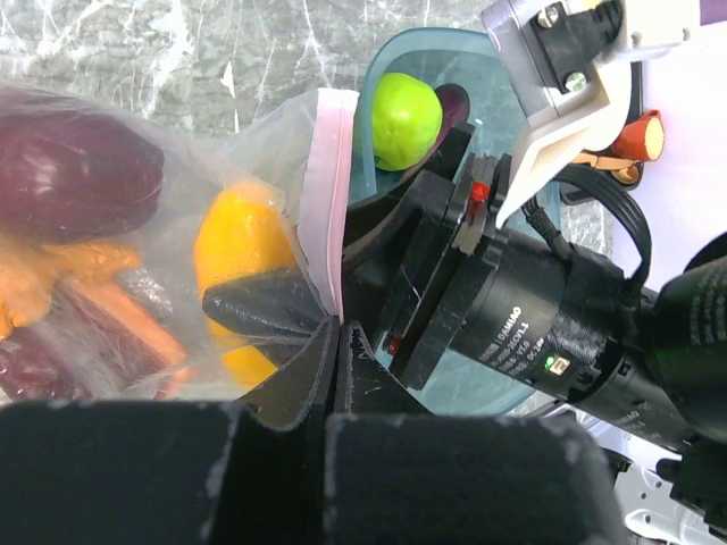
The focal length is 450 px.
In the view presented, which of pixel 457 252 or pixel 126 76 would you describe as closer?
pixel 457 252

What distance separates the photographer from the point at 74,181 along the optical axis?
27.5 cm

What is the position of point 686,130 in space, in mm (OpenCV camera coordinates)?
(477, -214, 645)

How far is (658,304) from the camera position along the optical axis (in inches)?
5.71

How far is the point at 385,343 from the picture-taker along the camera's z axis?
16.5 centimetres

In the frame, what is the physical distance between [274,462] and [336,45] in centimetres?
42.1

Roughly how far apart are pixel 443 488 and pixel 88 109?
34.7 cm

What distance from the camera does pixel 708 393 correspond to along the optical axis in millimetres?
122

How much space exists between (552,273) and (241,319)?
12.5 centimetres

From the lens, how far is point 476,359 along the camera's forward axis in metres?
0.175

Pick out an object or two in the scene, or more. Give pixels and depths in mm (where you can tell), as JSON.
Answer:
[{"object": "part-filled bag", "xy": [266, 142]}, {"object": "lime", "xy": [406, 119], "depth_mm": 361}]

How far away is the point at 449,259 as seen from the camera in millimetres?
146

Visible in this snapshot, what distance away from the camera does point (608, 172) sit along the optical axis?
2.224ft

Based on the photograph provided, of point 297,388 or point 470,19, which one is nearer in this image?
point 297,388

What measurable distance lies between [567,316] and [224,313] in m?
0.136

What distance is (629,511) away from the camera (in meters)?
0.462

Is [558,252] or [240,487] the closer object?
[240,487]

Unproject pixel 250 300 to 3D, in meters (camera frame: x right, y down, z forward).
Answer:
(-0.046, 0.010, 0.184)
